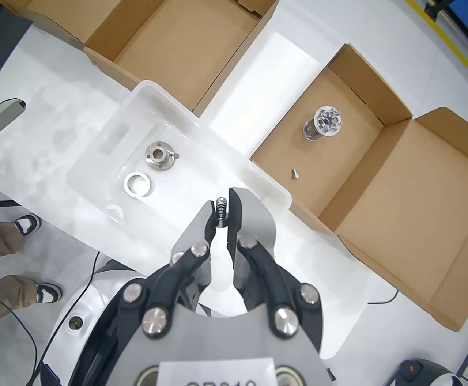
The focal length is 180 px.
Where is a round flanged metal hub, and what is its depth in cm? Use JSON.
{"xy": [159, 156], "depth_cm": 34.4}
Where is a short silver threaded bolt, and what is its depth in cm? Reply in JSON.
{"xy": [221, 207], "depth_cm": 12.0}
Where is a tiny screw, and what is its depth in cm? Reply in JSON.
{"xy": [295, 173], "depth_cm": 37.7}
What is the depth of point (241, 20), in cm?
34.9
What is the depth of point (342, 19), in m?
0.925
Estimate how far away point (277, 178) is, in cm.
38.0
